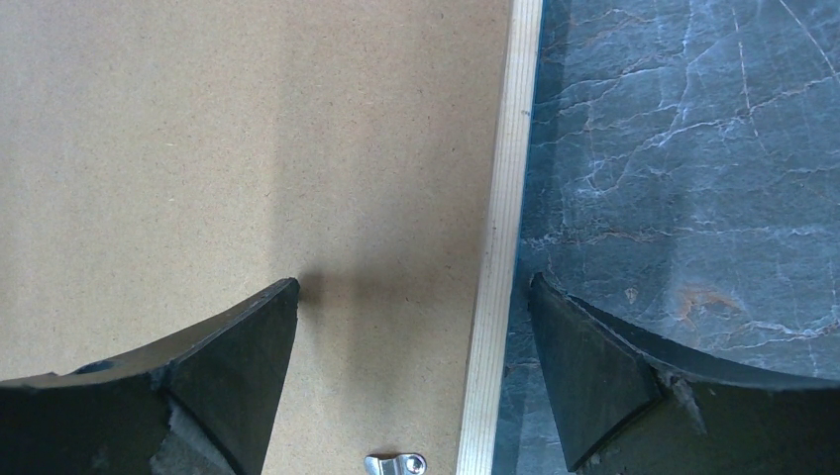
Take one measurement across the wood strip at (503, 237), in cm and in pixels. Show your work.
Actual size ~ 1.1 cm
Opposite edges: (485, 235), (517, 239)
Size in pixels = sqrt((517 - 485)**2 + (239 - 235)**2) = 32 px
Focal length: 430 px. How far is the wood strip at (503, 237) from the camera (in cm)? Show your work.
Depth = focal length * actual size / size in pixels = 430 * 1.1 / 32 = 14.8 cm
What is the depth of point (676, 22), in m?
0.135
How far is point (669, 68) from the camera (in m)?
0.137
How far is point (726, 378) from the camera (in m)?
0.063
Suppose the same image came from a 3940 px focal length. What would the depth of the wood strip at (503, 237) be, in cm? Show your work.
Depth = focal length * actual size / size in pixels = 3940 * 1.1 / 32 = 135.4 cm
